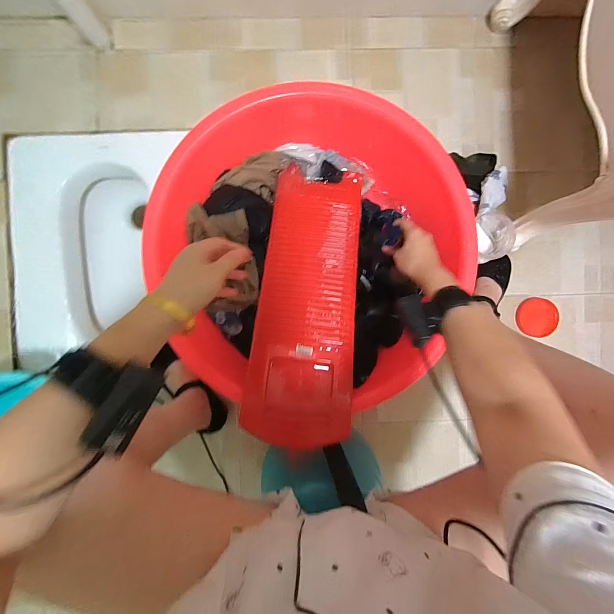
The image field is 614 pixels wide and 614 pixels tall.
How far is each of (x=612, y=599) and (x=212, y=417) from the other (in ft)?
2.019

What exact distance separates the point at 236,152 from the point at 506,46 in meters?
0.720

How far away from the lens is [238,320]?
66.9cm

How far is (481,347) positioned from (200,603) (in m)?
0.353

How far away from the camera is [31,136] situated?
72.1 cm

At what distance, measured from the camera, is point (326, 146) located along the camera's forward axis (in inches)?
26.73

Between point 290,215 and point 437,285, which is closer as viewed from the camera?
point 437,285

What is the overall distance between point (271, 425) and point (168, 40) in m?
0.867

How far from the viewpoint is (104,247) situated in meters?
0.887

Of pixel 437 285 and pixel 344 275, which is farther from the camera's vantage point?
pixel 344 275

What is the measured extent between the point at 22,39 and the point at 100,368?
937mm

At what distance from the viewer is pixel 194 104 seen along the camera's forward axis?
74.0 centimetres

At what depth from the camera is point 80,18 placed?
0.663m

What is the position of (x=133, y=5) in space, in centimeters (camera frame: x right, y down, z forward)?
(-36.9, -64.0, 66.0)

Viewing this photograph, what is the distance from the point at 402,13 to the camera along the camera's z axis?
0.693 metres

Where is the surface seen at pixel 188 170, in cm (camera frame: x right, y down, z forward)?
(-21.5, -24.7, 56.4)

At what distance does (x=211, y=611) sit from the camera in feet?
0.808

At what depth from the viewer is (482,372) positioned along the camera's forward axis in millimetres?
327

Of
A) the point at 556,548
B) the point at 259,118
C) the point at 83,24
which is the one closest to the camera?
the point at 556,548

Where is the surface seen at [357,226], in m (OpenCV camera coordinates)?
(0.106, -0.170, 0.657)

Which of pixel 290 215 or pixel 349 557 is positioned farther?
pixel 290 215

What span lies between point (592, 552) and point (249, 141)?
71.3 centimetres

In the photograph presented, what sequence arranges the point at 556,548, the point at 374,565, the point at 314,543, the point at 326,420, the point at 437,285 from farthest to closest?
the point at 326,420, the point at 437,285, the point at 314,543, the point at 374,565, the point at 556,548
